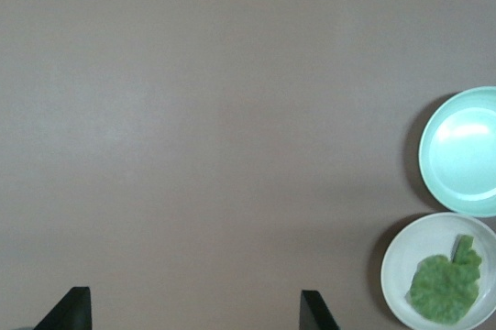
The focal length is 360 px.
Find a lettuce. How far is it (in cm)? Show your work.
Position in the image: (445, 282)
Opposite edges: (413, 307), (479, 267)
Apparent span = √((479 − 413)² + (307 − 267)²) = 77 px
Real span ≈ 11.8 cm
Depth = focal length × real span ÷ apparent span = 360 × 11.8 ÷ 77 = 55.2 cm
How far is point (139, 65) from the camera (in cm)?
56.1
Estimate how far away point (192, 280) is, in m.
0.59
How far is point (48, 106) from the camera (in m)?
0.57
